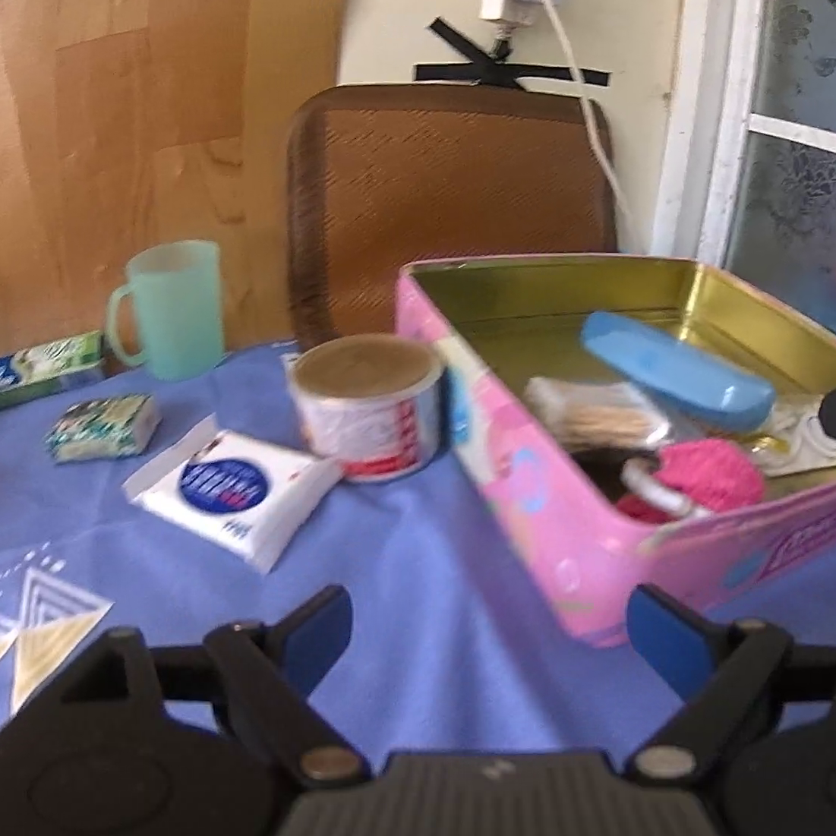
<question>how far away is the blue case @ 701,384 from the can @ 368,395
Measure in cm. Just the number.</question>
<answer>17.7</answer>
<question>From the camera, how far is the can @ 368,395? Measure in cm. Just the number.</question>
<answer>27.8</answer>
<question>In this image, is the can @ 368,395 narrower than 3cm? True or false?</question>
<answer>False</answer>
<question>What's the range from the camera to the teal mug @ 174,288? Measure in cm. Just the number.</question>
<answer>36.5</answer>
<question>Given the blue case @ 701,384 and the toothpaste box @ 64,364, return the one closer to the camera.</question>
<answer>blue case</answer>
